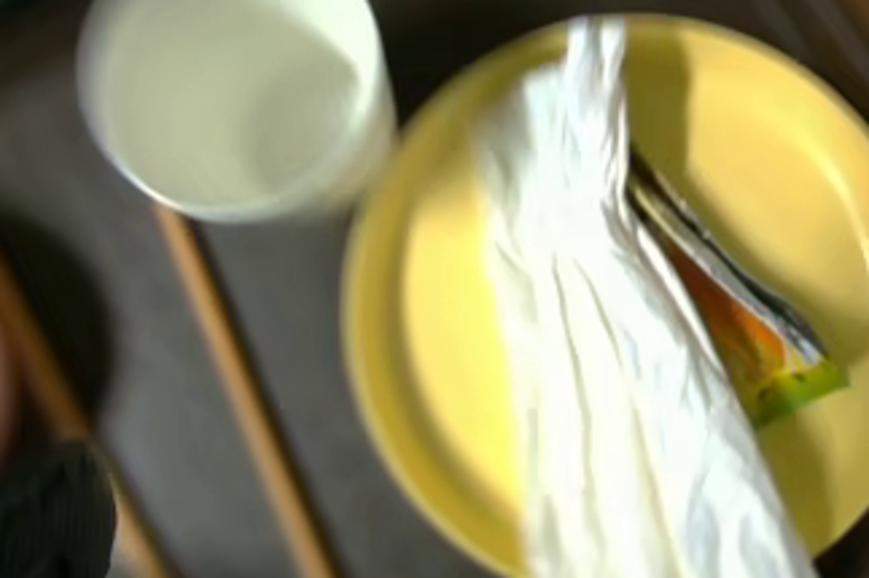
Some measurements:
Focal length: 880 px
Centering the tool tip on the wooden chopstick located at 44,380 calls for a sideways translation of 17.2 centimetres to the left.
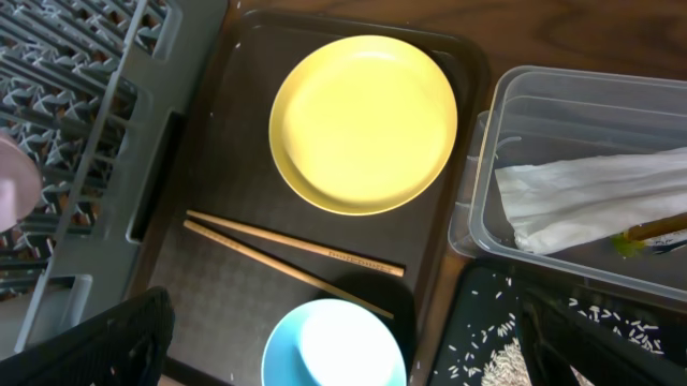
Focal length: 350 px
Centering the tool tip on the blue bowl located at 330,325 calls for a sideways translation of 1.1 centimetres to the left.
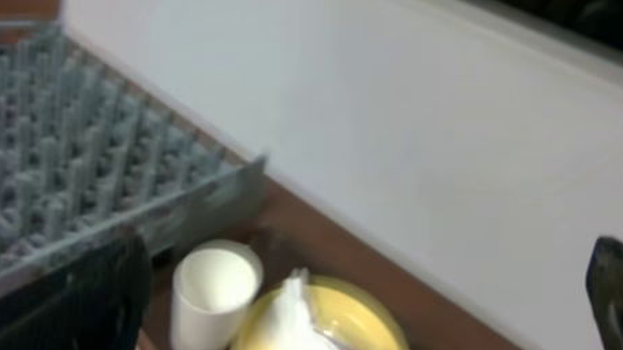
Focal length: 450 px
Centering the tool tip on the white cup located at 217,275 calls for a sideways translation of 14.4 centimetres to the left.
